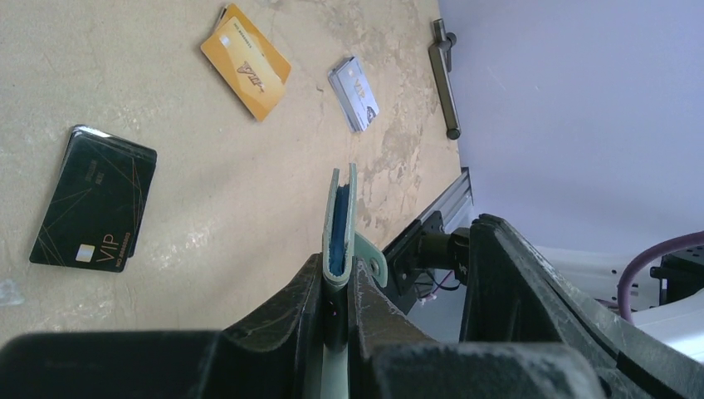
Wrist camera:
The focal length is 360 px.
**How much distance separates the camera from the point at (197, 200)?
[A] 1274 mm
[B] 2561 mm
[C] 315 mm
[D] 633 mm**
C

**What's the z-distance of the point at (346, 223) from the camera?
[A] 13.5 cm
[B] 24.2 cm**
A

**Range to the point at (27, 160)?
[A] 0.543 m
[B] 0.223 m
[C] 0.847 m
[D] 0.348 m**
B

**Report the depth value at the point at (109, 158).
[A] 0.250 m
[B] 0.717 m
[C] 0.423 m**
A

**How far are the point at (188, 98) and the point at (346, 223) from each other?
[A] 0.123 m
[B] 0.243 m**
B

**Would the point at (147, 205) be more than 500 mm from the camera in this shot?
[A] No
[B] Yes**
A

